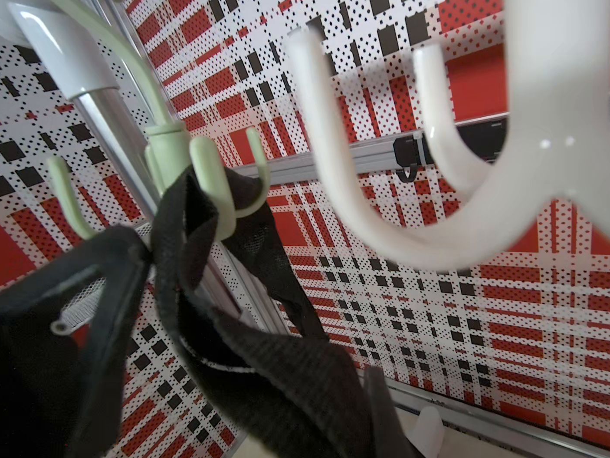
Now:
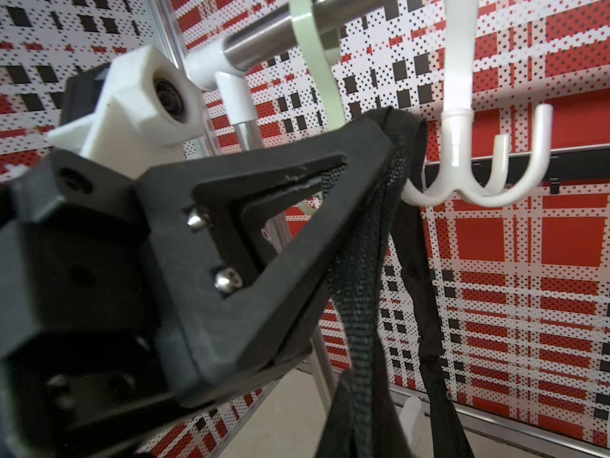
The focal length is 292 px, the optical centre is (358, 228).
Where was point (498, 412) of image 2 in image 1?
[530, 420]
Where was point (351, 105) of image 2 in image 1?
[322, 59]
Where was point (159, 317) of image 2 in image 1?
moved
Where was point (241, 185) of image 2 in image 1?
moved
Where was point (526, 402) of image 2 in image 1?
[567, 411]
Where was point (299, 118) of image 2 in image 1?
[262, 86]
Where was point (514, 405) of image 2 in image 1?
[551, 413]
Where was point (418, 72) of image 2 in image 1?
out of view
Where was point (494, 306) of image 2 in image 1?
[525, 306]
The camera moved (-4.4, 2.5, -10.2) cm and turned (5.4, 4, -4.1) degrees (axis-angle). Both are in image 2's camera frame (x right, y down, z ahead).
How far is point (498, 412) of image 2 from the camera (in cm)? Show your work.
In image 1: (530, 420)
Lens distortion: small, but non-square pixels can throw off triangulation
Depth by eye ~ 58.0 cm
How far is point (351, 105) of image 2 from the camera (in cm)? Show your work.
In image 1: (322, 59)
Lens distortion: small, but non-square pixels can throw off triangulation
Depth by eye ~ 45.3 cm
